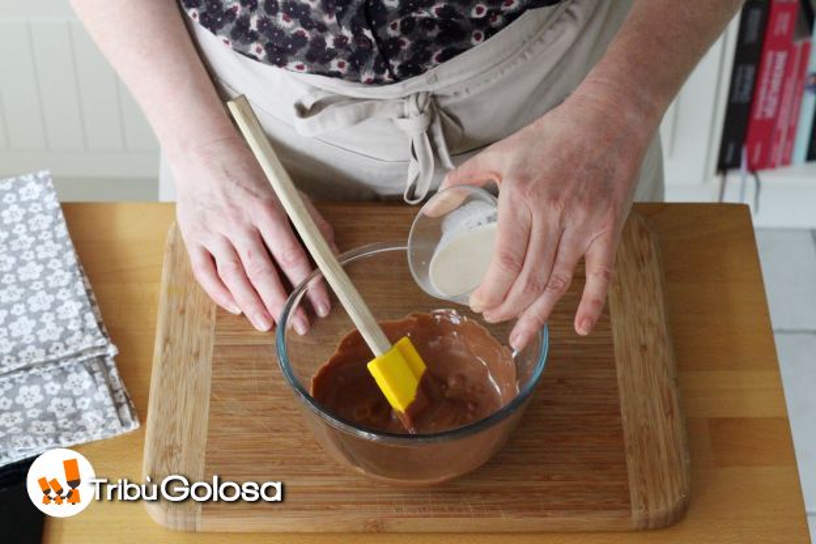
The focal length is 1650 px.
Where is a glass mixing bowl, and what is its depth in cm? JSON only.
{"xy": [378, 445], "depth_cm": 106.7}
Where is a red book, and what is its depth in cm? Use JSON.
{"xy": [785, 106], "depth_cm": 204.8}
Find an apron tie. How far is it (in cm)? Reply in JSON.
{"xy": [404, 119], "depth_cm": 125.7}
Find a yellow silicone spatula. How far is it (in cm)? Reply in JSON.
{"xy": [386, 355], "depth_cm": 110.8}
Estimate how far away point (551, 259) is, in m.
1.130
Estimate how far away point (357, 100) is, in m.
1.260
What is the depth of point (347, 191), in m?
1.345
